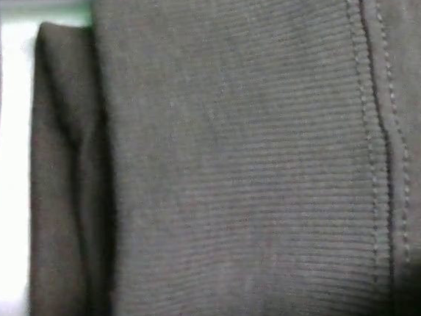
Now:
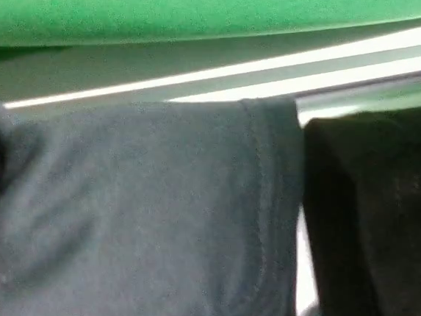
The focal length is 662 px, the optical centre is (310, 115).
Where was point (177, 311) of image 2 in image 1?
out of view
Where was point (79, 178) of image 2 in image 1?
out of view
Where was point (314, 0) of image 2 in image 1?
out of view
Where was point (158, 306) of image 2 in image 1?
out of view
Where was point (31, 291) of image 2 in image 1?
out of view
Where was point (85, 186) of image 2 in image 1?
out of view
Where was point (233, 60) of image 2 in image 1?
out of view
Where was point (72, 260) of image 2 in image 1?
out of view
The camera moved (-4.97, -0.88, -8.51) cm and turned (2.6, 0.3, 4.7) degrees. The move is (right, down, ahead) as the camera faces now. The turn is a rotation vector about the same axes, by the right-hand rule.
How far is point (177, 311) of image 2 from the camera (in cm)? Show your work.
Same point in image 1: out of view, so can't triangulate
Estimated depth ≈ 14.1 cm
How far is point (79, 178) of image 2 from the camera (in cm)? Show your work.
Same point in image 1: out of view, so can't triangulate
Estimated depth ≈ 14.6 cm
